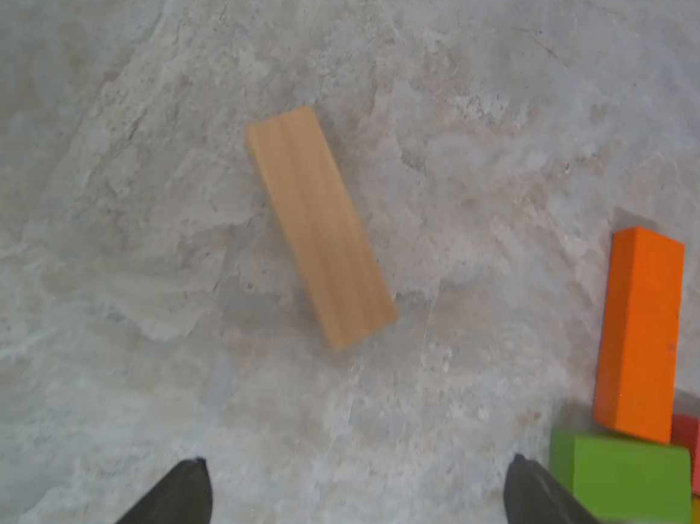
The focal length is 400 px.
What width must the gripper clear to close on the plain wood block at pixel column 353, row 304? Around 2.8 cm.
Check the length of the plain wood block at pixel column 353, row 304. Around 8.5 cm.
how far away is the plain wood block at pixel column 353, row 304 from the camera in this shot Around 15.1 cm.
